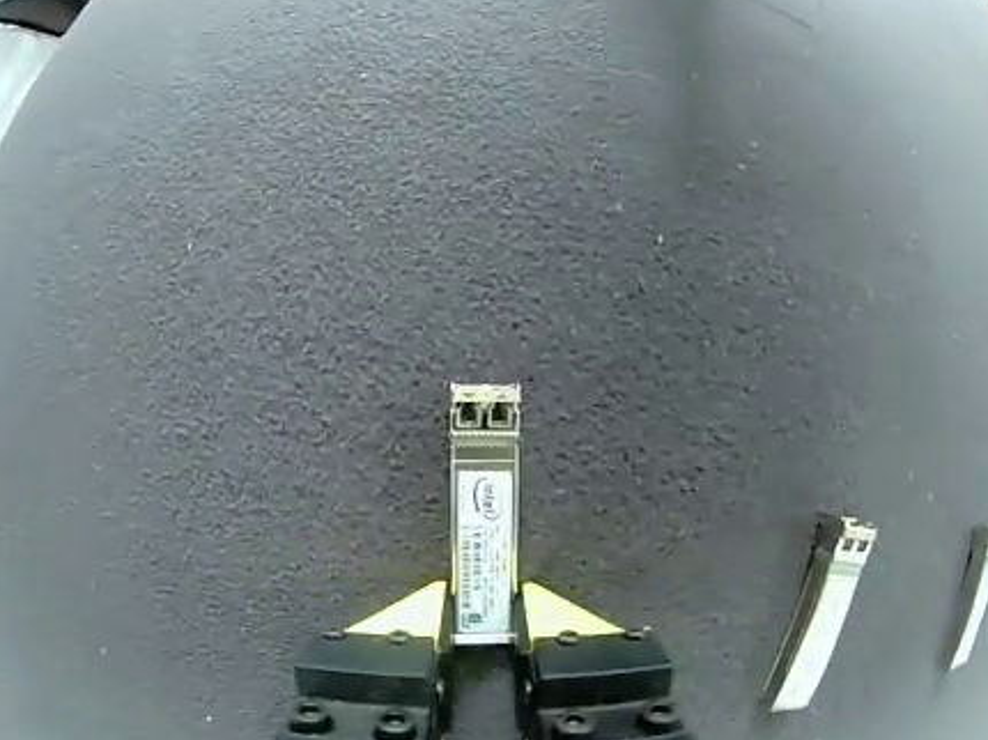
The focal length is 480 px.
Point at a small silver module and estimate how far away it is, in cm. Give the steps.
Location: (483, 410)
Endpoints: (451, 514), (518, 514)
Span in the image = 518 − 451 = 67 px
True span ≈ 1.4 cm
Depth = focal length × true span / span in the image = 480 × 1.4 / 67 = 10.0 cm
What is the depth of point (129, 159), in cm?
10.7
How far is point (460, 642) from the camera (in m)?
0.10
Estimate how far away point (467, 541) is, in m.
0.10
